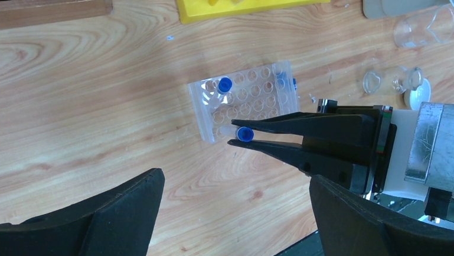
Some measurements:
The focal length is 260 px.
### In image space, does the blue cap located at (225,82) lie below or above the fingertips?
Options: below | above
above

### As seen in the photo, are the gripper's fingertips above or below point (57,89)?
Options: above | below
below

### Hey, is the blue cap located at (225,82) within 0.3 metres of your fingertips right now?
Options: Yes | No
Yes

